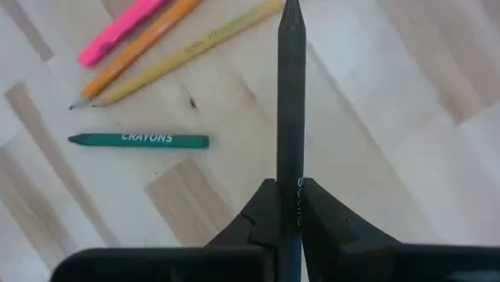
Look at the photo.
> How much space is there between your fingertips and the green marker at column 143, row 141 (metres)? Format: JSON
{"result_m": 0.100}
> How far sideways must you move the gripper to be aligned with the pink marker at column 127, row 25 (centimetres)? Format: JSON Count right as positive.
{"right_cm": -8.8}
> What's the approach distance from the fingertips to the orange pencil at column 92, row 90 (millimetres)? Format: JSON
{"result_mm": 74}
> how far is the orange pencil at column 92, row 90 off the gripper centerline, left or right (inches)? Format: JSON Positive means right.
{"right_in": -4.5}
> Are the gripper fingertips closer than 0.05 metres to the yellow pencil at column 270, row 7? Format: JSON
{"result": false}
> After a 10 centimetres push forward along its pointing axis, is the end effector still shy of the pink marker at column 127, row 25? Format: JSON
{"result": false}
